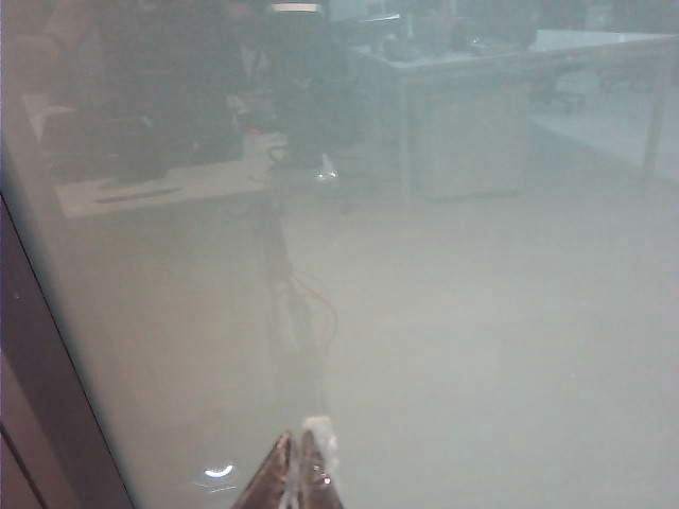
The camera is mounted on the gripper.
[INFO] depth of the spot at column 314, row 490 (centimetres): 7.8
